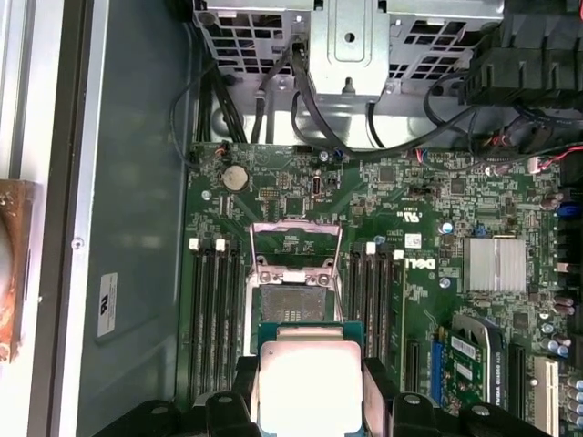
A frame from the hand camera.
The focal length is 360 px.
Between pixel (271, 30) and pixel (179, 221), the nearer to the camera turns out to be pixel (271, 30).
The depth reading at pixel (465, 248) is 28.6cm.
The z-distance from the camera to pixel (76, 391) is 14.0cm.
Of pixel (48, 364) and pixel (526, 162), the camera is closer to pixel (48, 364).
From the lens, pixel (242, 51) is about 27.2cm away.
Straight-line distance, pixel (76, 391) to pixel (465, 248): 27.0cm.
